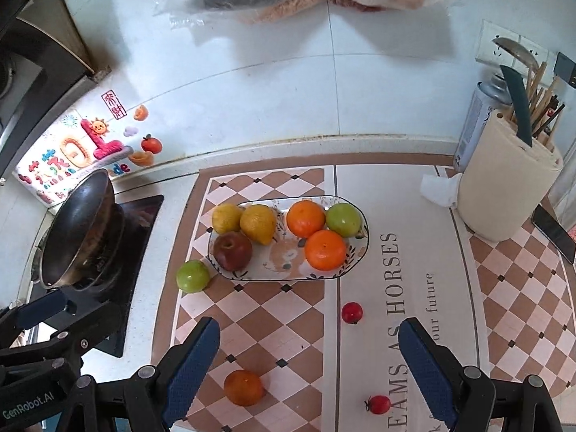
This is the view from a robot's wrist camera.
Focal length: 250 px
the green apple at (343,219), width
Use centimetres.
approximately 5.9 cm
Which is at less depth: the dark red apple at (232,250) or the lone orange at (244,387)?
the lone orange
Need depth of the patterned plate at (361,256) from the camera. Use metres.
approximately 0.376 m
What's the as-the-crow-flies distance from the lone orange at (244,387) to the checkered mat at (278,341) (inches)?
approximately 3.6 in
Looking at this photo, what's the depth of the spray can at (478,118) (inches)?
approximately 12.8 in
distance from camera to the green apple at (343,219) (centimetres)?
approximately 38.0 cm
